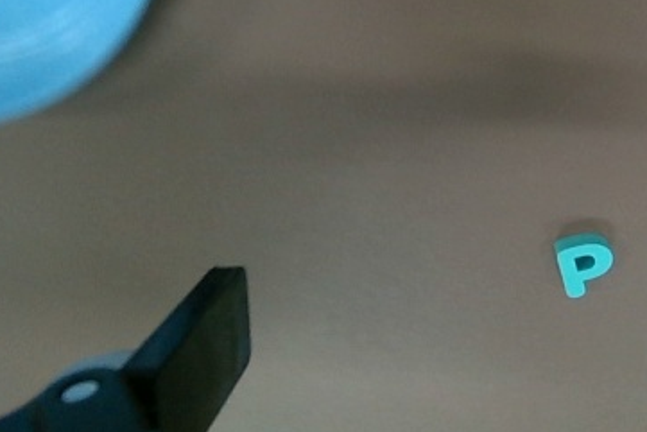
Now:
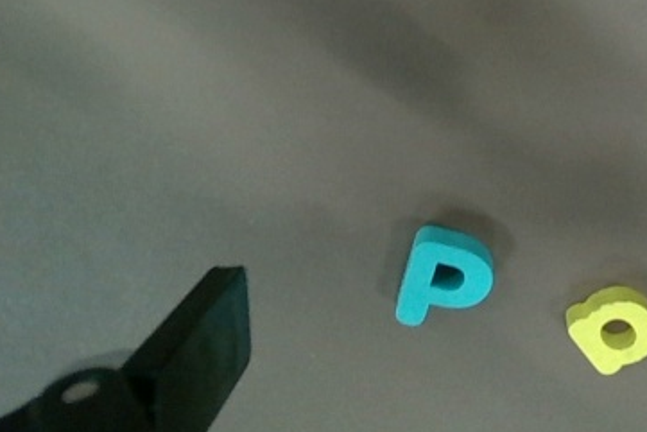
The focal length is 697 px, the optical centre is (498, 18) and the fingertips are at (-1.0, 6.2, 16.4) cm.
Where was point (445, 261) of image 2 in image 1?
[578, 255]
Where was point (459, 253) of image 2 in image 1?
[585, 247]
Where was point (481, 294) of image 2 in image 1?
[609, 263]
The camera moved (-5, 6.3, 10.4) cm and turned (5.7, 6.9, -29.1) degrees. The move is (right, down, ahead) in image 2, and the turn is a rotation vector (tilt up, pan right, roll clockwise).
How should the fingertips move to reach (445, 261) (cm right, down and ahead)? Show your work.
In image 1: (578, 255)
Lens distortion: small
With the camera's turn undone = (578, 255) rotated by (-5.7, -6.9, 29.1) degrees = (350, 322)
Parallax in x = 350 - 445 = -95 px
Pixels from centre = 350 - 498 = -148 px
Depth = (focal length * move right - pixels from centre * move ahead) / parallax = (697 * (-5) - (-148) * 10.4) / (-95) = (-3485 - (-1539.2)) / (-95) = -1945.8 / (-95) = 20.5 cm
Right of the camera = (x - centre x) * depth / focal length = (445 - 498) * 20.5 / 697 = -1.6 cm
Down from the camera = (y - centre y) * depth / focal length = (261 - 18) * 20.5 / 697 = 7.1 cm
Offset = (right, down, depth) - fingertips = (-1.6, 7.1, 20.5) - (-1.0, 6.2, 16.4) = (-0.6, 0.9, 4.1) cm
Is that point where the fingertips would close? no
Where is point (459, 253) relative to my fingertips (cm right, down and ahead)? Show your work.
In image 1: (585, 247)
Lens distortion: small
With the camera's turn undone = (585, 247) rotated by (-5.7, -6.9, 29.1) degrees = (361, 317)
Parallax in x = 361 - 459 = -98 px
Pixels from centre = 361 - 498 = -137 px
Depth = (focal length * move right - pixels from centre * move ahead) / parallax = (697 * (-5) - (-137) * 10.4) / (-98) = (-3485 - (-1424.8)) / (-98) = -2060.2 / (-98) = 21.0 cm
Right of the camera = (x - centre x) * depth / focal length = (459 - 498) * 21.0 / 697 = -1.2 cm
Down from the camera = (y - centre y) * depth / focal length = (253 - 18) * 21.0 / 697 = 7.1 cm
Offset = (right, down, depth) - fingertips = (-1.2, 7.1, 21.0) - (-1.0, 6.2, 16.4) = (-0.2, 0.9, 4.6) cm
Is that point where the fingertips would close? no
